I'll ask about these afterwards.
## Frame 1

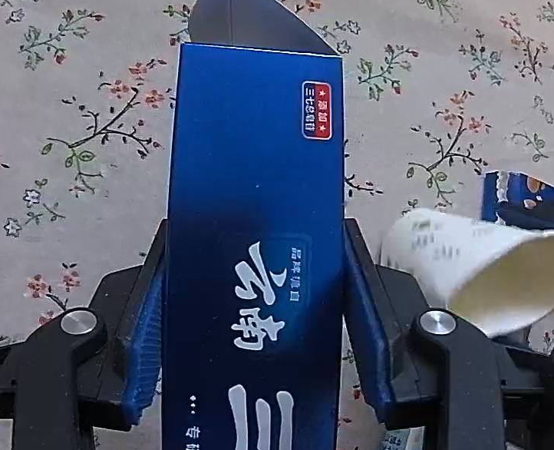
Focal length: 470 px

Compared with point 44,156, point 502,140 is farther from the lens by 2.8 inches.
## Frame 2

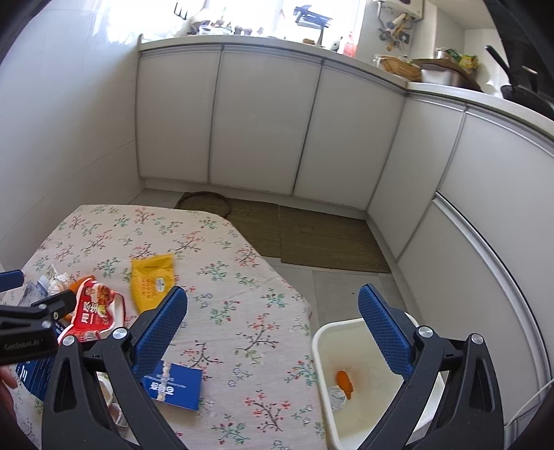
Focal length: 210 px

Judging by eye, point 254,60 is 25.4 inches from the camera.
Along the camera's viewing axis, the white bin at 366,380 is 15.1 inches out.
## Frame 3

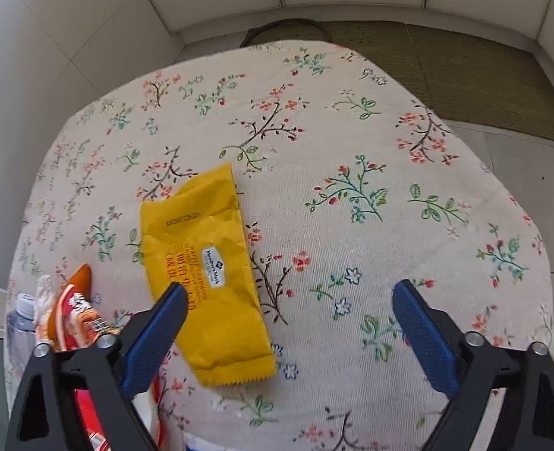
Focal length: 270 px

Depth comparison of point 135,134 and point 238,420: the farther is point 135,134.
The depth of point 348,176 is 6.5 inches.
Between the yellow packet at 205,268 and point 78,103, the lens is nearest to the yellow packet at 205,268.
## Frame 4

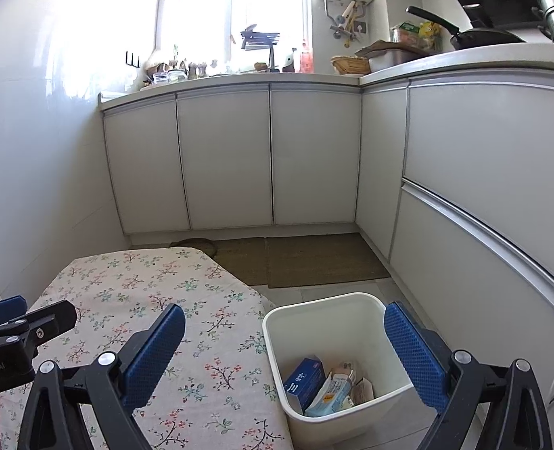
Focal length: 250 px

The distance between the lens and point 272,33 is 43.9 inches.
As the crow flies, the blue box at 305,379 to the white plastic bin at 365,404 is 7.4 inches.
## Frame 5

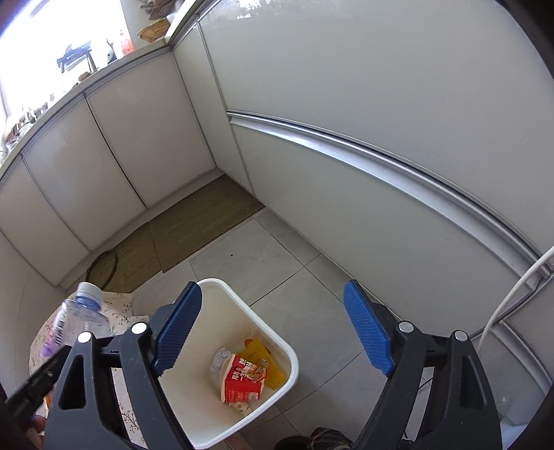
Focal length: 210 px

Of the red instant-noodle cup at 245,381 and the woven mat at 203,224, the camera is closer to the red instant-noodle cup.
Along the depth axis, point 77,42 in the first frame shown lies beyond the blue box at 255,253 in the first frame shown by 5.3 inches.
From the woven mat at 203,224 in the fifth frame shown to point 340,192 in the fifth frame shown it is 25.8 inches.
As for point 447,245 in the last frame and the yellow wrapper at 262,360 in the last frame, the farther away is the yellow wrapper at 262,360 in the last frame.
